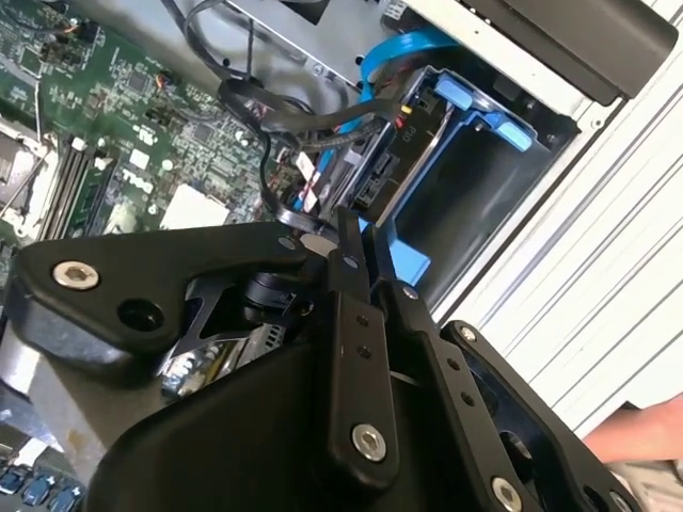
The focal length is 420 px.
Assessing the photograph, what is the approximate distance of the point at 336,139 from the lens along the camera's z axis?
205 millimetres

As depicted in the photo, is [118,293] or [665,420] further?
[665,420]

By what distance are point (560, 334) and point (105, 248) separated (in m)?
0.403

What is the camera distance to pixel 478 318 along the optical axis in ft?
1.277

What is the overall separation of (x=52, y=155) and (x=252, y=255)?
324 mm

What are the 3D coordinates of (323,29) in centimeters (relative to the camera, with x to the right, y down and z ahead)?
(-0.9, -12.0, 22.5)

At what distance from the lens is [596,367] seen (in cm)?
39.9

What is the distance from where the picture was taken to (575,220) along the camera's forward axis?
348 millimetres

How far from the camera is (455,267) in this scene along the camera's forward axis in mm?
216

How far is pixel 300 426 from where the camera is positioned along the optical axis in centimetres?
7.2

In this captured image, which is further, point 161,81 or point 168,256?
point 161,81

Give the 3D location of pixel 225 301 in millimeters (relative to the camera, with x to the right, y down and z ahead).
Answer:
(-29, 12, 106)

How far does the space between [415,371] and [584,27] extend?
14.7 cm

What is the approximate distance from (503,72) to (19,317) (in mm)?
171

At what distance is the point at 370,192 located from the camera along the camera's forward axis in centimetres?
20.4

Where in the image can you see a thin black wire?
(334, 140)

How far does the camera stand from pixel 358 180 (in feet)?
0.678

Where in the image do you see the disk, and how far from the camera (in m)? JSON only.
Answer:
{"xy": [368, 176], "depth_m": 0.202}

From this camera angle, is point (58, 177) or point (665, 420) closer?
point (58, 177)
